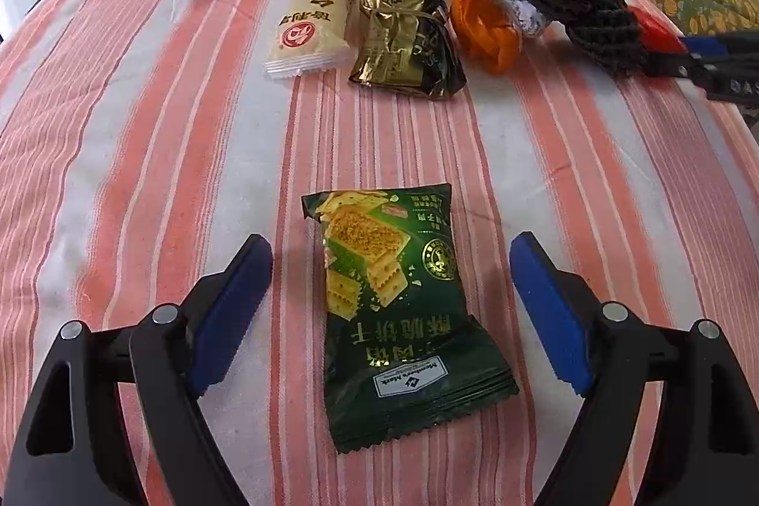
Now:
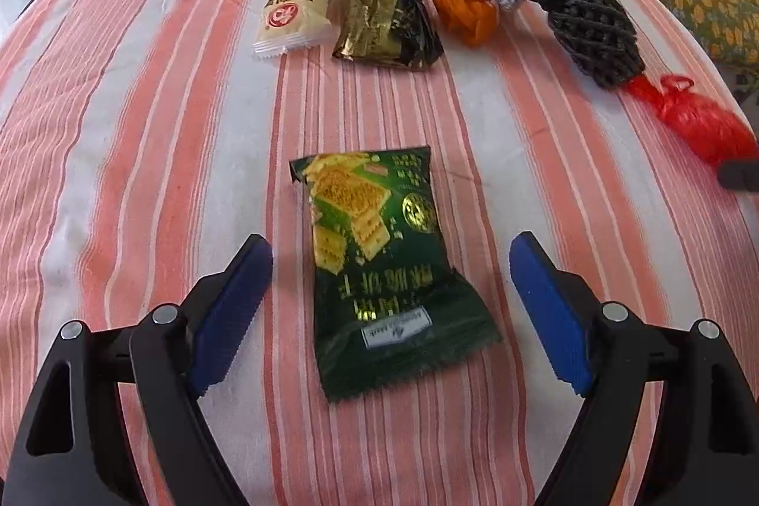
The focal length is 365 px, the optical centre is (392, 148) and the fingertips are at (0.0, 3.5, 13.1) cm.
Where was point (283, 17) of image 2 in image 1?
[299, 37]
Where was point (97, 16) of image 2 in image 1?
[104, 21]
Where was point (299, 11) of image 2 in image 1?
[316, 31]
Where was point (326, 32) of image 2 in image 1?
[343, 55]
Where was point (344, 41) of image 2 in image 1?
[362, 65]
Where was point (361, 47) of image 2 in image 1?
[380, 72]
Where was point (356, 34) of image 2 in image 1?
[376, 59]
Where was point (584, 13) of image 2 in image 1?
[609, 43]
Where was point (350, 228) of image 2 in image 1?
[365, 274]
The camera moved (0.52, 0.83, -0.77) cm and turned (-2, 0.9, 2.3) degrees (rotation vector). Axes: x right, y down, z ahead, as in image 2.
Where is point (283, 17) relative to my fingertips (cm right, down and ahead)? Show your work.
Same point in image 1: (299, 37)
Lens distortion: small
Corrected for the turn = (299, 37) rotated by (2, -0.9, -2.3) degrees = (287, 26)
Shift in y = 26 − 17 = 9 px, too small to triangulate
Estimated depth ≈ 15.8 cm
Right of the camera ≈ -5.1 cm
Down from the camera ≈ -6.1 cm
From the fingertips = (right, down, depth) − fingertips = (-5.1, -6.1, 15.8) − (0.0, 3.5, 13.1) = (-5.1, -9.6, 2.7) cm
Between the fingers? no
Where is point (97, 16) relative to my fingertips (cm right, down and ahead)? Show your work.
Same point in image 1: (104, 21)
Lens distortion: too large to triangulate
Estimated depth ≈ 18.1 cm
Right of the camera ≈ -20.9 cm
Down from the camera ≈ -9.4 cm
From the fingertips = (right, down, depth) − fingertips = (-20.9, -9.4, 18.1) − (0.0, 3.5, 13.1) = (-20.9, -12.9, 5.0) cm
Between the fingers? no
